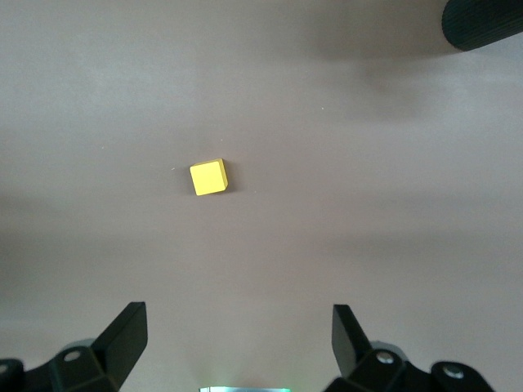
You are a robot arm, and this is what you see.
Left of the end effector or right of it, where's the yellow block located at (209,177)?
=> left
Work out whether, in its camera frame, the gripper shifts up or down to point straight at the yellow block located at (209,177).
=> up
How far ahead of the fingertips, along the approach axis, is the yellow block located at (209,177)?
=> 0.371m
